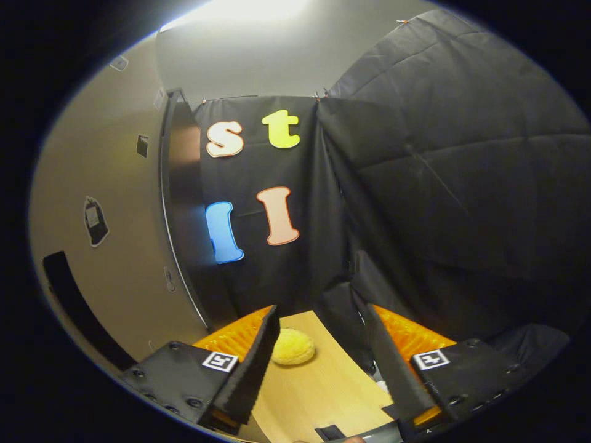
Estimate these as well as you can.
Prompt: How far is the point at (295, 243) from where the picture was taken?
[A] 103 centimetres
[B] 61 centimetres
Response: [A]

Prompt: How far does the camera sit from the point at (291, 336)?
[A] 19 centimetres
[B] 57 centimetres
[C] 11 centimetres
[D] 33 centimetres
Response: [B]

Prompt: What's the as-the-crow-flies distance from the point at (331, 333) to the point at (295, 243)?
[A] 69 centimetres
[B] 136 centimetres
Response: [A]

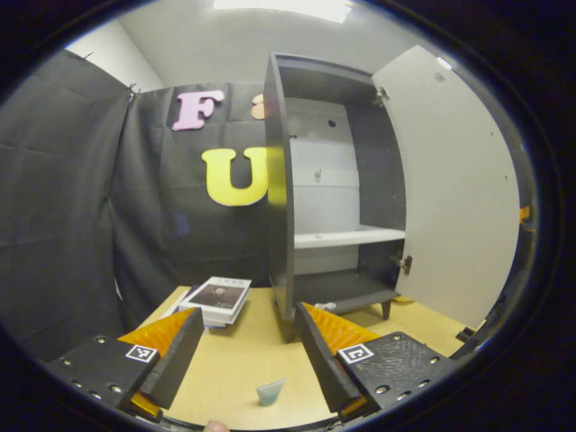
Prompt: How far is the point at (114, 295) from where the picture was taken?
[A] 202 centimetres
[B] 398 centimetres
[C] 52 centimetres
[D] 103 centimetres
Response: [C]

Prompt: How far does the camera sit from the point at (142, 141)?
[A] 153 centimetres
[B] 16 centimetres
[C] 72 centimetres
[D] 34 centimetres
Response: [C]

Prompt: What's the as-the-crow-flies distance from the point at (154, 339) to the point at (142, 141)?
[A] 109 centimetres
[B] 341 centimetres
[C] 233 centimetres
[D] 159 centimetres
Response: [A]

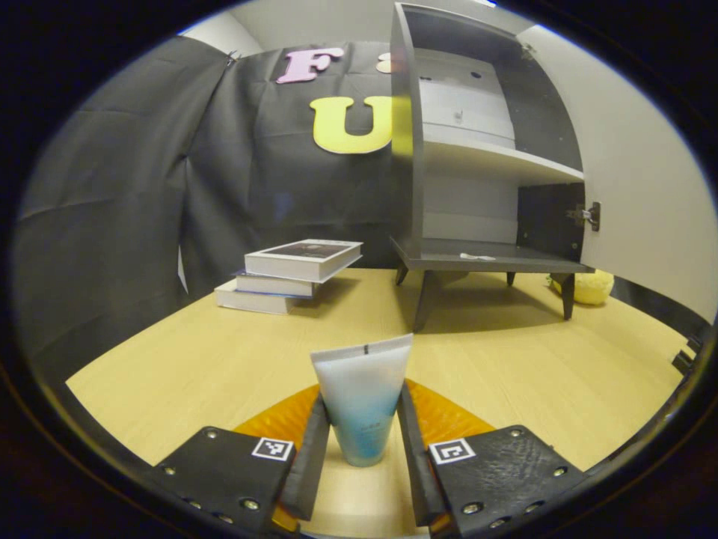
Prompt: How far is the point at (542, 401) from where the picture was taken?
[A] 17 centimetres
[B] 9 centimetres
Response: [A]

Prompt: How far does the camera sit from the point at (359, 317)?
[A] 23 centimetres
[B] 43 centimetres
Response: [B]

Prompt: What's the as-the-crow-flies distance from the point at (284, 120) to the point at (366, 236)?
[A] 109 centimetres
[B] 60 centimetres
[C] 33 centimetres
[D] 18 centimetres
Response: [B]

